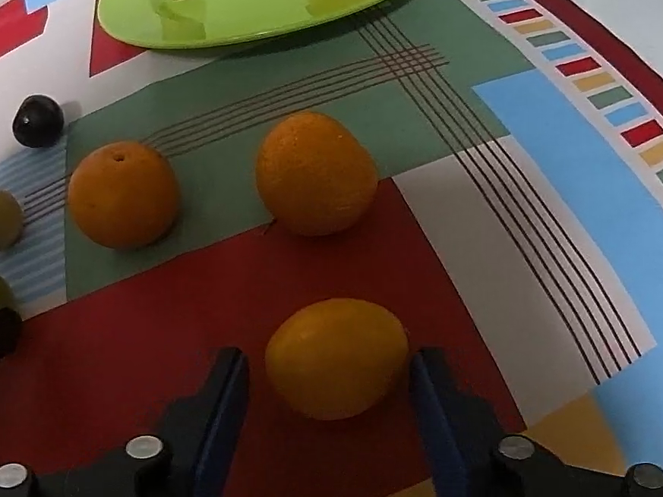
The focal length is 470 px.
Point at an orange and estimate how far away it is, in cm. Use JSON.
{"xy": [315, 178], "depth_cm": 13.7}
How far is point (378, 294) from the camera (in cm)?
14.9
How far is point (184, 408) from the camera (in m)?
0.090
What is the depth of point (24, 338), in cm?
15.3
